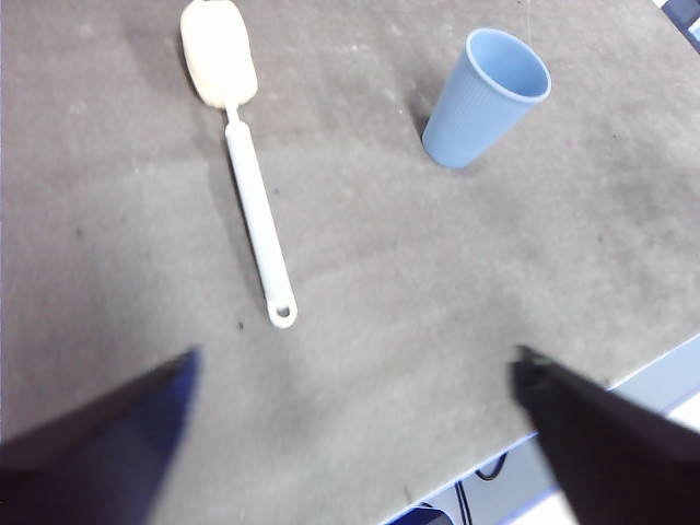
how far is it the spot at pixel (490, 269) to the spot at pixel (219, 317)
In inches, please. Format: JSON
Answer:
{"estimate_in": 9.6}
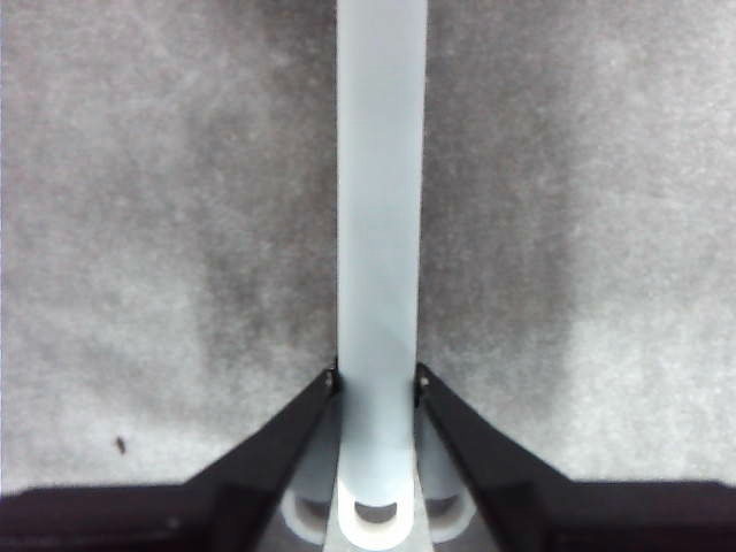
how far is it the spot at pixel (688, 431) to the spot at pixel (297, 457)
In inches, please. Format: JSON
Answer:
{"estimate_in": 4.3}
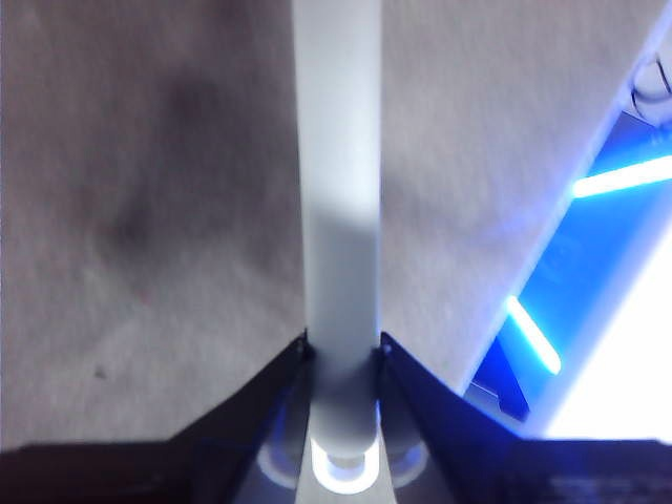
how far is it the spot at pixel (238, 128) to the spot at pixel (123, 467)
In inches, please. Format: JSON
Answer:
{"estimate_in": 6.8}
